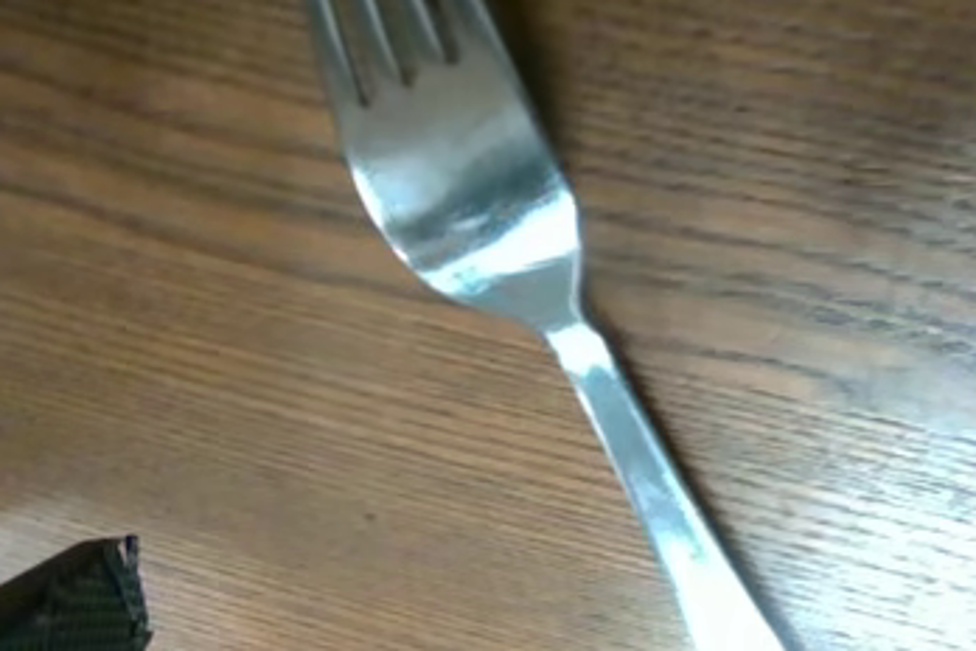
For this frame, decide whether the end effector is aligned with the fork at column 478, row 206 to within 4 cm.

Yes.

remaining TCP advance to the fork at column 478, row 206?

4.5 cm.

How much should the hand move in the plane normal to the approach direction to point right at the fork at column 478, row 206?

1.2 cm left / 2.5 cm up.

